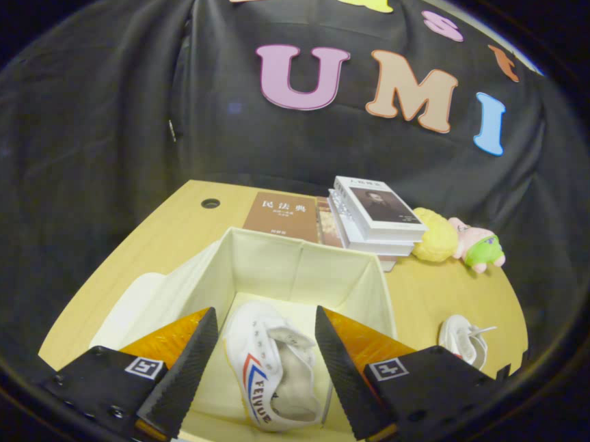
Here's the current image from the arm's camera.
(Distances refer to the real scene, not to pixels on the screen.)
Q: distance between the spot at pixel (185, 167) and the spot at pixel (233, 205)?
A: around 16.1 inches
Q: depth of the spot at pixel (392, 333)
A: around 6.5 inches
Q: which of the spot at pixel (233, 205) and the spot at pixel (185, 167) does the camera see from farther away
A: the spot at pixel (185, 167)
